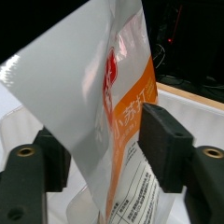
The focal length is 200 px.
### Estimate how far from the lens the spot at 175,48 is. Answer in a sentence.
In camera coordinates, the spot at 175,48 has a depth of 1.81 m.

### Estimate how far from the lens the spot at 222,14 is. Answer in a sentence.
In camera coordinates, the spot at 222,14 has a depth of 1.30 m.

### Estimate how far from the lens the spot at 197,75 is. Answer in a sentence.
In camera coordinates, the spot at 197,75 has a depth of 1.57 m.

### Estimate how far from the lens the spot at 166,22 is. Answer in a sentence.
In camera coordinates, the spot at 166,22 has a depth of 1.77 m.

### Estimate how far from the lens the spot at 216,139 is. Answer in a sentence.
In camera coordinates, the spot at 216,139 has a depth of 0.20 m.

